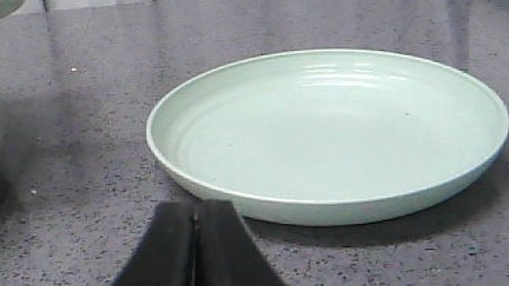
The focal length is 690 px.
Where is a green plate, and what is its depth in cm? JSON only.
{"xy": [329, 126], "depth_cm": 42.2}
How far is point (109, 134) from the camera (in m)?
0.464
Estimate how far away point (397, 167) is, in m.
0.369
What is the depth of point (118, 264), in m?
0.327
